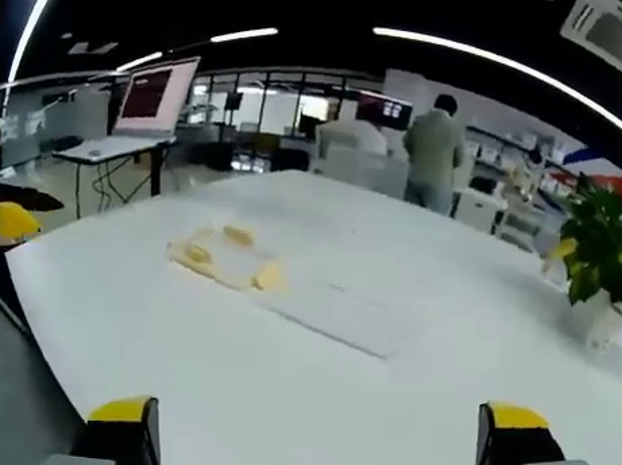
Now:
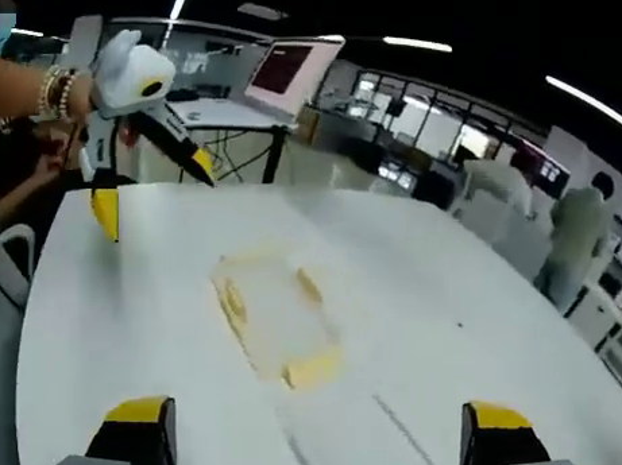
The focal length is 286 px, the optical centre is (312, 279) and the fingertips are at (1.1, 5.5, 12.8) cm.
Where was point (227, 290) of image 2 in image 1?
[187, 252]
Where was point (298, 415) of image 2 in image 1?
[276, 304]
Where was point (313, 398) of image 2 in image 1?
[279, 290]
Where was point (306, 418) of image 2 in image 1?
[284, 304]
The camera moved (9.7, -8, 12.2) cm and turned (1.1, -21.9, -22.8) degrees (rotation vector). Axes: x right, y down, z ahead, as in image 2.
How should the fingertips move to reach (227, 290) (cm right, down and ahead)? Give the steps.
Match in image 1: (187, 252)
Lens distortion: small
With the camera's turn undone = (187, 252) rotated by (-1.1, 21.9, 22.8) degrees = (318, 237)
Disparity in x = 318 - 227 = 91 px
Pixels from centre = 318 - 312 = 6 px
Depth = (focal length · move right - pixels from centre · move ahead) / disparity = (286 · 9.7 - 6 · 12.2) / 91 = (2774.2 - 73.2) / 91 = 2701 / 91 = 29.7 cm
Right of the camera ≈ -9.1 cm
Down from the camera ≈ 1.2 cm
From the fingertips = (right, down, depth) - fingertips = (-9.1, 1.2, 29.7) - (1.1, 5.5, 12.8) = (-10.2, -4.3, 16.9) cm
Between the fingers? no
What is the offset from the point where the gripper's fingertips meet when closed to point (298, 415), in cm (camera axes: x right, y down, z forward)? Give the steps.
Match in image 1: (276, 304)
Lens distortion: too large to triangulate
Depth by eye ≈ 23.7 cm
Right of the camera ≈ -1.3 cm
Down from the camera ≈ 12.3 cm
From the fingertips = (right, down, depth) - fingertips = (-1.3, 12.3, 23.7) - (1.1, 5.5, 12.8) = (-2.4, 6.8, 10.9) cm
Between the fingers? no
